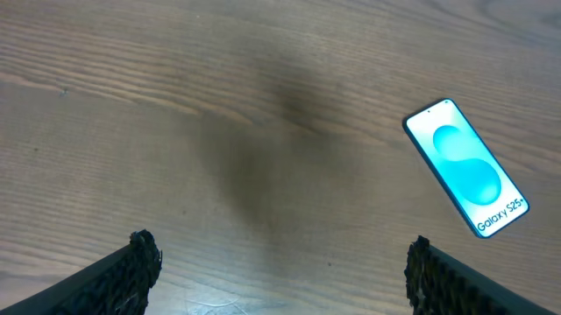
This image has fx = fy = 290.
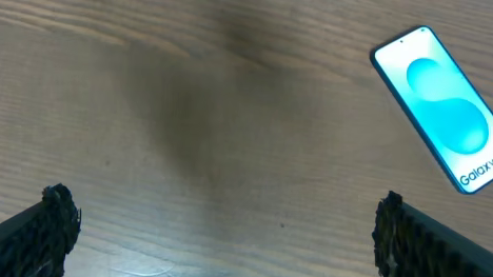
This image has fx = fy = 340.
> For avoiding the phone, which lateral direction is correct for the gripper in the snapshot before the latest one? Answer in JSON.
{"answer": "left"}
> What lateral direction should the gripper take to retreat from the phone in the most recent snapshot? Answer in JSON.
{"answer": "left"}
